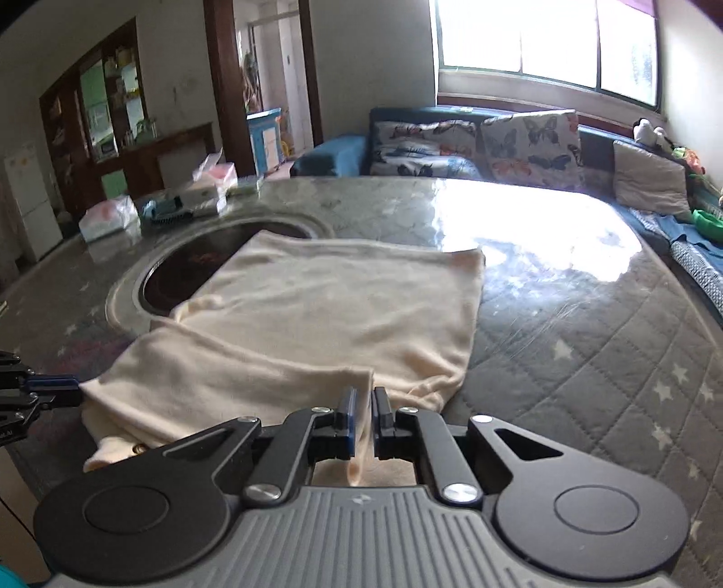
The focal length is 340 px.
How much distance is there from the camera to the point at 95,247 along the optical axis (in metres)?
0.529

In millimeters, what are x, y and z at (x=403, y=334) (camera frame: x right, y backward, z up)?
(33, -261, -15)

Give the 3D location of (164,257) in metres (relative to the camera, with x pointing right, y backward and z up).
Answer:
(-0.297, -0.441, 0.086)

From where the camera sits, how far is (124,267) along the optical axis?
0.429m

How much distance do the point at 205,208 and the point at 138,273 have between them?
0.633 ft

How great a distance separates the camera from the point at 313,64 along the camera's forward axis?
5.833 feet

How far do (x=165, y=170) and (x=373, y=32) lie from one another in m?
1.914

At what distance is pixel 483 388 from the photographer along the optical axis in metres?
0.218

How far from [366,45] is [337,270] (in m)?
2.104

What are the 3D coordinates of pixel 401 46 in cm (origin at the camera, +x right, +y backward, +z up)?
(24.7, -159.8, 166.8)

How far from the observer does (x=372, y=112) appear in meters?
1.840

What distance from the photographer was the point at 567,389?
20.6 centimetres

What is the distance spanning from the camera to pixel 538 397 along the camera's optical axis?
0.204 m

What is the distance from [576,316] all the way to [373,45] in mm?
2181

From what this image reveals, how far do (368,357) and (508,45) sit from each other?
296.2 centimetres

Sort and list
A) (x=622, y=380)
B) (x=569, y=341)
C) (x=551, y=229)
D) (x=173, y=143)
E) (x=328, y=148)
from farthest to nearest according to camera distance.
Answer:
(x=173, y=143) → (x=328, y=148) → (x=551, y=229) → (x=569, y=341) → (x=622, y=380)

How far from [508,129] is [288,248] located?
178.1cm

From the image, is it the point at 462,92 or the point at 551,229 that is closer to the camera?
the point at 551,229

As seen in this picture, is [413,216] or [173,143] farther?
[173,143]

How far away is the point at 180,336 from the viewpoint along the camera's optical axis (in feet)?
0.838

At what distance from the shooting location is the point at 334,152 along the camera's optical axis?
4.797ft

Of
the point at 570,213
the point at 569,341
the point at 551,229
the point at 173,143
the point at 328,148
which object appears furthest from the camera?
the point at 173,143
